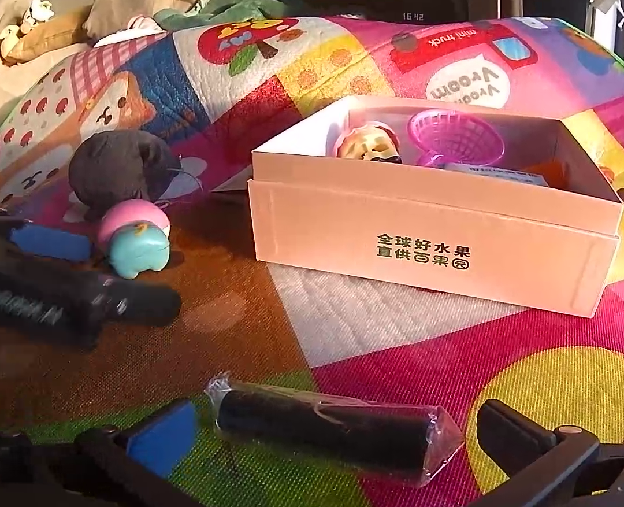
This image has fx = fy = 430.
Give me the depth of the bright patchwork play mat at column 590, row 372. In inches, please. 6.7 in
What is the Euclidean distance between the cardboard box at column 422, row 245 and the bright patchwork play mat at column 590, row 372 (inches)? 4.2 in
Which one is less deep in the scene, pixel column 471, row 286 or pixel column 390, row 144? pixel column 471, row 286
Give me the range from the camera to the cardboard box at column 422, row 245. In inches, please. 8.6 in
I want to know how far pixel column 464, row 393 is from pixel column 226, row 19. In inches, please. 38.1 in
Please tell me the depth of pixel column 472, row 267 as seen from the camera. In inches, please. 8.4 in
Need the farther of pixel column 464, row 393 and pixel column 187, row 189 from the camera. pixel column 187, row 189
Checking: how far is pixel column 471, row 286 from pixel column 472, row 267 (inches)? 0.5 in
